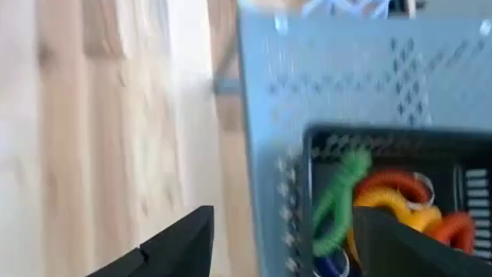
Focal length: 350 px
So how far away from us is the black bin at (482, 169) in this picture (meters)? -> 0.251
I need to line up with the black bin. How far sideways (meters)? Count right as positive. -> +0.158
